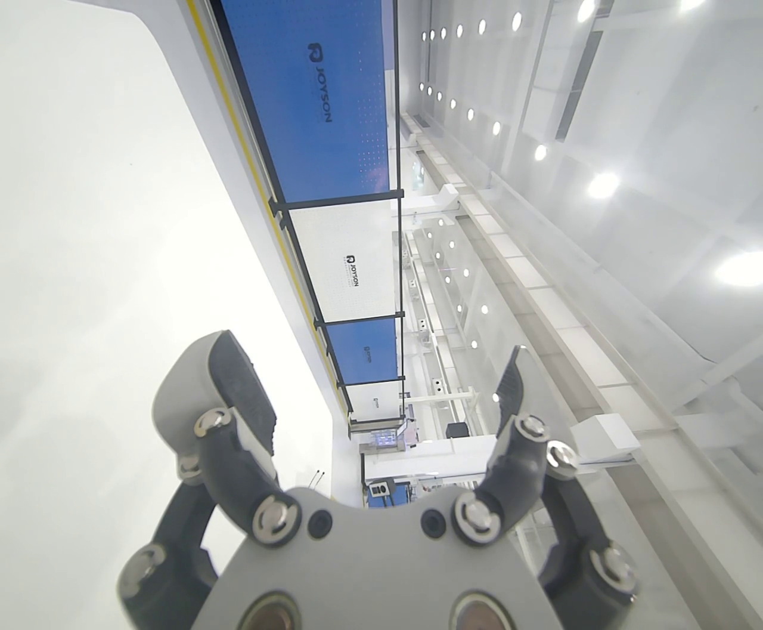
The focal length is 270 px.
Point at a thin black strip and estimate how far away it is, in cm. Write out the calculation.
Pixel: (388, 195)
Endpoints: (273, 208), (404, 192)
Size in pixels = √((404 − 273)² + (208 − 192)²) = 132 px
Physical size ≈ 101.0 cm
Depth = focal length × physical size ÷ size in pixels = 270 × 101.0 ÷ 132 = 206.6 cm
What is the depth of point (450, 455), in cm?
365.9
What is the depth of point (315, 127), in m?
1.894
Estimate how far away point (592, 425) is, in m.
2.535
